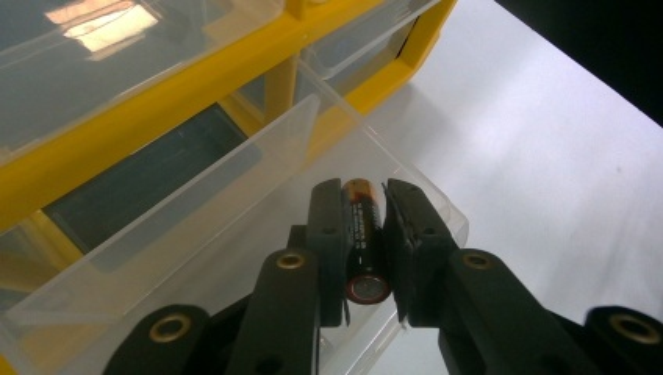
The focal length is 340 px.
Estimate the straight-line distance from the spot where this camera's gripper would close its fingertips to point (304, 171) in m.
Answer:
0.116

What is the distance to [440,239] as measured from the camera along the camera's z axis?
2.90 inches

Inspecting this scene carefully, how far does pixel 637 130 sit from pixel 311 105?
32.6 cm

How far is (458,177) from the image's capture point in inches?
9.77

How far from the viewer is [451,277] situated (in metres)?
0.070

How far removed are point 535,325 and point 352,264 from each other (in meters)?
0.043

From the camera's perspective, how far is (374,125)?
0.822 feet

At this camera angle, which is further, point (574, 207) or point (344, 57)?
point (574, 207)

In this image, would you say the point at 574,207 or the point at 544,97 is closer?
the point at 574,207

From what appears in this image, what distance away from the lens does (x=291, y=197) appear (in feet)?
0.708

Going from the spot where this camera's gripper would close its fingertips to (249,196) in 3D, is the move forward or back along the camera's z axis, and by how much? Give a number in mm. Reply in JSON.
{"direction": "forward", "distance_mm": 67}

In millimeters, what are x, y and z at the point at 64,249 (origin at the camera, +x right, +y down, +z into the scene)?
(-123, 28, 155)

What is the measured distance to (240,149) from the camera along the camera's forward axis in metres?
0.118

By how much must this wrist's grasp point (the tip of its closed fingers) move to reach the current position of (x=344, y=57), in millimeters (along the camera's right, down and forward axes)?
(-4, -63, 32)

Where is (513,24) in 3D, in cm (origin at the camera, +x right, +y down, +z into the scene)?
(17.7, -15.9, 32.7)

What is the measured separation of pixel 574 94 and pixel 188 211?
0.338 metres

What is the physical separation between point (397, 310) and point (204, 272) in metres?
0.138

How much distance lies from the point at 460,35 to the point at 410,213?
0.283 m

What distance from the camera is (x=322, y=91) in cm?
12.6

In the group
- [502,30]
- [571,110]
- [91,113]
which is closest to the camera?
[91,113]

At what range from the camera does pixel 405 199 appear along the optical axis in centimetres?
9.0

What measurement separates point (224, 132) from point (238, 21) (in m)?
0.111

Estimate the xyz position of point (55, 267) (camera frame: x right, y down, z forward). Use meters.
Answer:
(-0.120, 0.035, 0.146)

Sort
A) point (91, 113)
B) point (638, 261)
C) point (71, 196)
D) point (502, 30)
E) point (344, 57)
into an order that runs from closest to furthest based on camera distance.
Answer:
point (91, 113)
point (344, 57)
point (71, 196)
point (638, 261)
point (502, 30)

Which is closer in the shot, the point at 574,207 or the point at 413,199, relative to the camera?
the point at 413,199

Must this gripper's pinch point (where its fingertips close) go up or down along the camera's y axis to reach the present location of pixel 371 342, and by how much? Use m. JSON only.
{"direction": "down", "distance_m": 0.032}

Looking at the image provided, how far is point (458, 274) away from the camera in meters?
0.067
